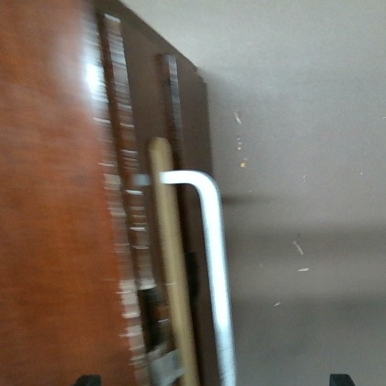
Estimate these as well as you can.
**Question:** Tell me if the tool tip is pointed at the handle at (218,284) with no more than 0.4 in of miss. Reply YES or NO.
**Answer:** NO

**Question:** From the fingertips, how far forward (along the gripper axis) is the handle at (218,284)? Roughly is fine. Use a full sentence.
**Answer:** Along the gripper's pointing direction, the handle at (218,284) lies ahead of the fingertips by 3 in.

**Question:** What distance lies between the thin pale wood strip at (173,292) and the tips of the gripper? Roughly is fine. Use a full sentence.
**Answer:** The thin pale wood strip at (173,292) sits 3 in from the gripper's fingertips.

